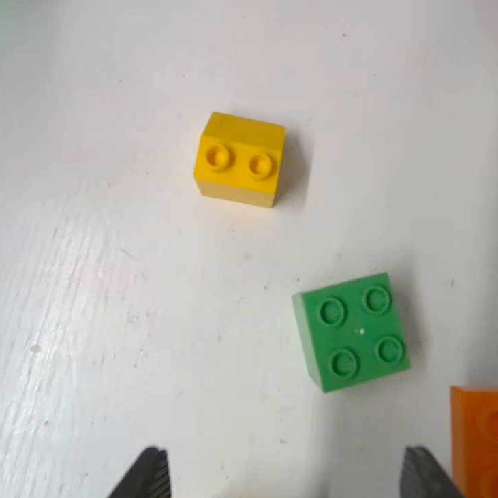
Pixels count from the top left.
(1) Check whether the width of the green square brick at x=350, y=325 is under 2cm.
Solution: No
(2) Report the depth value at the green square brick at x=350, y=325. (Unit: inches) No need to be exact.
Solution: Roughly 6in
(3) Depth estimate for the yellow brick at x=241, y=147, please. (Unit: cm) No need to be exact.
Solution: Roughly 17cm
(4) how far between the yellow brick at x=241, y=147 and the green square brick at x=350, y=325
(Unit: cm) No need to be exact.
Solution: Roughly 7cm
